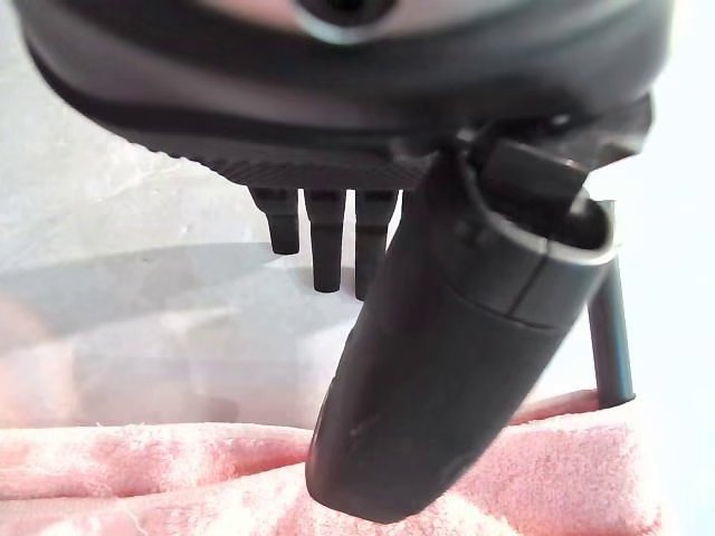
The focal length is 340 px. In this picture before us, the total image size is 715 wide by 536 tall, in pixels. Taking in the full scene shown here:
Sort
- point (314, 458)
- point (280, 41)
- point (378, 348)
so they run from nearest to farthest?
point (280, 41), point (378, 348), point (314, 458)

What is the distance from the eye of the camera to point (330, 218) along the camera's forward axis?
15.6 cm

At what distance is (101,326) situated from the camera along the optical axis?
0.190m

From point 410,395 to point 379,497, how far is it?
0.036m

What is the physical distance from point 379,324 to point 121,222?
205mm

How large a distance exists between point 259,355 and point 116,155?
0.159 meters

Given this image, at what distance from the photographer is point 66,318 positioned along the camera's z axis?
0.189 metres

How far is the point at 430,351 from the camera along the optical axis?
2.37 inches

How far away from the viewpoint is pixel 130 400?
0.602ft

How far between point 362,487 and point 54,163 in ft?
0.871

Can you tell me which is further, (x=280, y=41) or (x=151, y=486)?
(x=151, y=486)

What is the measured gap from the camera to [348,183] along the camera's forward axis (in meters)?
0.083

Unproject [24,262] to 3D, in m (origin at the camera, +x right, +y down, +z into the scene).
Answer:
(-0.199, -0.012, 0.193)

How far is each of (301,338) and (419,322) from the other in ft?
0.475

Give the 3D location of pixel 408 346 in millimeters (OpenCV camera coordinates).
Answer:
(9, 12, 63)

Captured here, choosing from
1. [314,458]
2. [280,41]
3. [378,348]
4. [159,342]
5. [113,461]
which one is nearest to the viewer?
[280,41]

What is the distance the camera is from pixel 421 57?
0.041 m

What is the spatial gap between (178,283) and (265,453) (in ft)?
0.357

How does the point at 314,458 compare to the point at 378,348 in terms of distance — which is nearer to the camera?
the point at 378,348

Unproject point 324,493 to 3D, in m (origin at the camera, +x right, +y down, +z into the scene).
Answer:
(-0.010, 0.059, 0.093)

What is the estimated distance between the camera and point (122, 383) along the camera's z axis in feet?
0.607

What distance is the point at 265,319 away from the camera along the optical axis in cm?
19.5

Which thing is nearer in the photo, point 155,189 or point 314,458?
point 314,458
